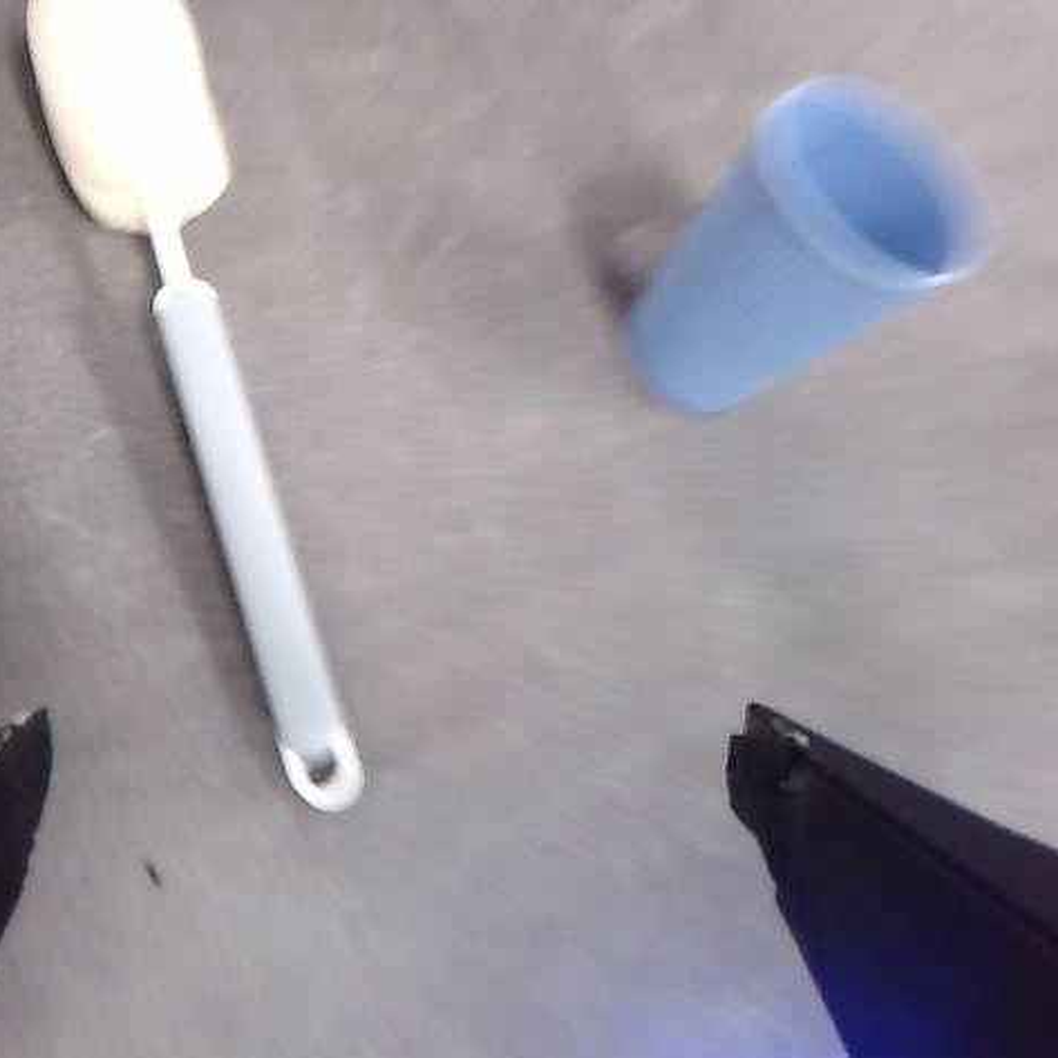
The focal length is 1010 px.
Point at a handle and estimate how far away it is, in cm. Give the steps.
Location: (314, 739)
Edge pixels: (174, 281), (335, 808)
Apparent span = sqrt((335 - 174)**2 + (808 - 281)**2) = 551 px
Physical span ~ 17.2 cm
Distance = focal length * physical span / apparent span = 1010 * 17.2 / 551 = 31.5 cm
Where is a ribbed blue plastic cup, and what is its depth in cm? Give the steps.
Location: (844, 213)
Edge pixels: (739, 162), (840, 341)
Apparent span = sqrt((840 - 739)**2 + (341 - 162)**2) = 206 px
Physical span ~ 6.9 cm
Distance = focal length * physical span / apparent span = 1010 * 6.9 / 206 = 33.8 cm
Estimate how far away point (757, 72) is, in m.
0.532
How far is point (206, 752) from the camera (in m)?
0.292
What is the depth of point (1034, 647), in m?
0.420
